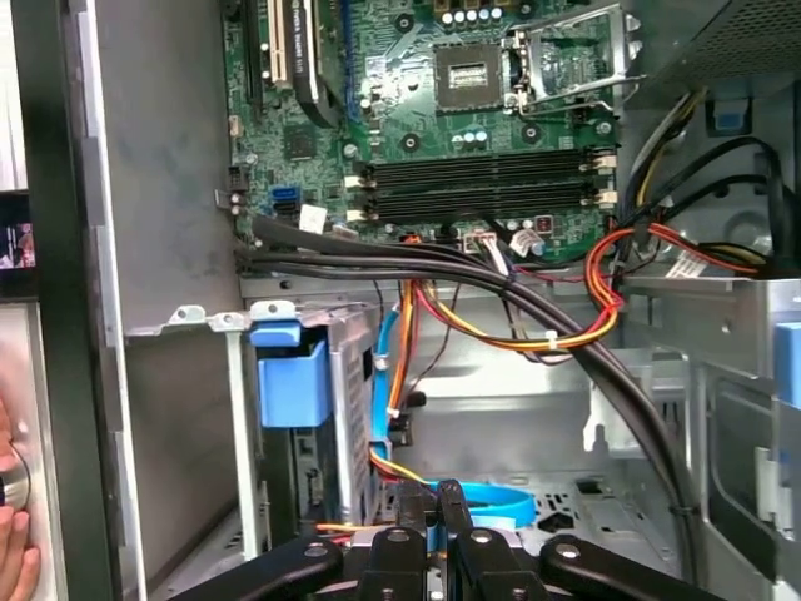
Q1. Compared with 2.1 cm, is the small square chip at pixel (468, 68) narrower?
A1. no

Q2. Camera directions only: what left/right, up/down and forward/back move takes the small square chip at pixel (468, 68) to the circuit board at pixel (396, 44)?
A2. 4.5 cm to the left, 1.8 cm up and 0.6 cm forward

